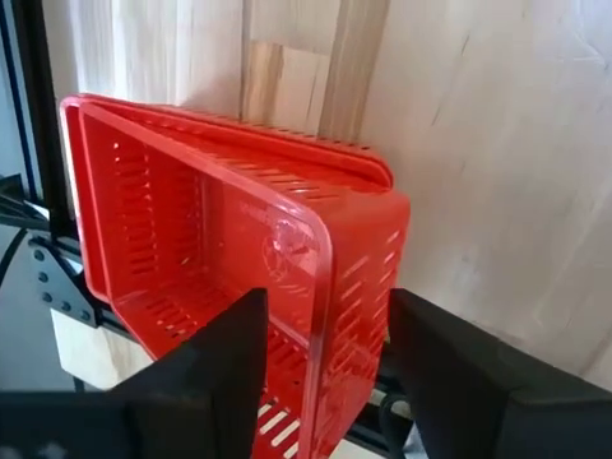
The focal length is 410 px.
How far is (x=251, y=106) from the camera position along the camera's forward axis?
22.9cm

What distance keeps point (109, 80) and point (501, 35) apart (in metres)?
0.221

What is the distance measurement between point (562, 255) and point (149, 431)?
216 mm

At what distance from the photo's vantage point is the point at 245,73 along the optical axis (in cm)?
22.2

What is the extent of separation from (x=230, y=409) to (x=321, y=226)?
4.7 centimetres

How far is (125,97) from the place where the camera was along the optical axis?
25.5 centimetres

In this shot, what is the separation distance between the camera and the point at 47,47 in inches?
10.29

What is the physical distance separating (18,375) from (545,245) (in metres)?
2.821

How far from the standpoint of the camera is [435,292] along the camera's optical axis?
0.233 m

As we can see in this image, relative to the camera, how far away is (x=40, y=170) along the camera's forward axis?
0.943 ft

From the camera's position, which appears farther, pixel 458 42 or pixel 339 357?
pixel 458 42

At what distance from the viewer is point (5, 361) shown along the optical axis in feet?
7.375

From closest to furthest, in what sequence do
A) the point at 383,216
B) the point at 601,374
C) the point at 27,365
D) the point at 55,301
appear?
1. the point at 383,216
2. the point at 601,374
3. the point at 55,301
4. the point at 27,365

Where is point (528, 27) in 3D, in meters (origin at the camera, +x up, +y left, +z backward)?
(0.083, -0.091, -0.172)

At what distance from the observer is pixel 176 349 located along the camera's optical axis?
0.070 m

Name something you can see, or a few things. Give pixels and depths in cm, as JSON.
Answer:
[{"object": "red baskets", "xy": [251, 242], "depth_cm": 24.5}]

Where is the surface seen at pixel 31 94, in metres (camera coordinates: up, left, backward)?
(0.088, 0.180, -0.263)

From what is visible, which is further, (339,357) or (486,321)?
(486,321)
